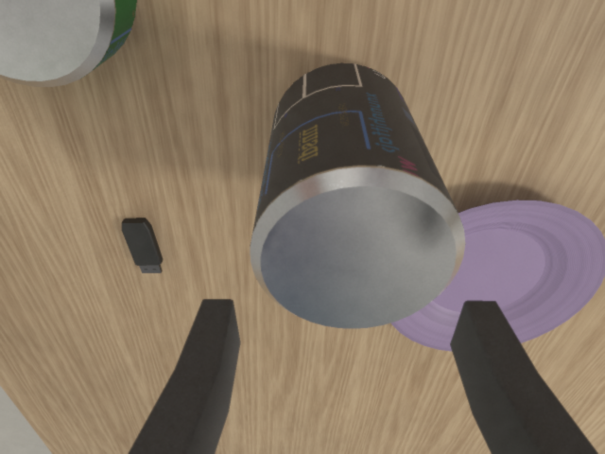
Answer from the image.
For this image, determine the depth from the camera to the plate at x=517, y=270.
Roughly 28.3 cm
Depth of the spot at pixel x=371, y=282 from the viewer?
Roughly 14.3 cm
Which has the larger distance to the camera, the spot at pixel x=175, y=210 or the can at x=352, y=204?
The spot at pixel x=175, y=210
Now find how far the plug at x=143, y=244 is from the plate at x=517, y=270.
Roughly 25.8 cm
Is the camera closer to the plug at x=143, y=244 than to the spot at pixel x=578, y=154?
No
